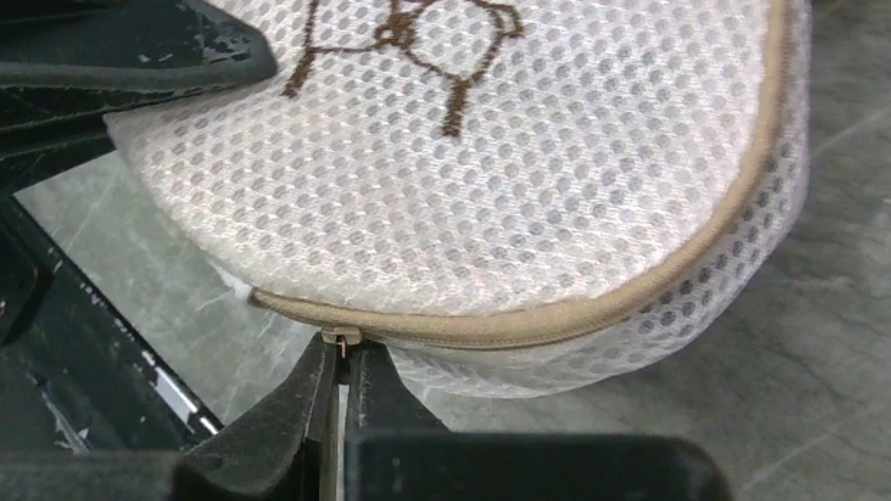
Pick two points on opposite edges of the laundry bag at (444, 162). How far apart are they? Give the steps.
Physical span ~ 15.1 cm
Endpoints: (128, 162), (806, 162)
Apparent span = 806 - 128 = 678 px
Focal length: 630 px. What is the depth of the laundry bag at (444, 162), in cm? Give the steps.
Depth = focal length * physical span / apparent span = 630 * 15.1 / 678 = 14.0 cm
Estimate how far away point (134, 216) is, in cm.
34.5
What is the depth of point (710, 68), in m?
0.13
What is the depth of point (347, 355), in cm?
12.7
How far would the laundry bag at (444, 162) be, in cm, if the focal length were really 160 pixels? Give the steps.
Depth = focal length * physical span / apparent span = 160 * 15.1 / 678 = 3.6 cm
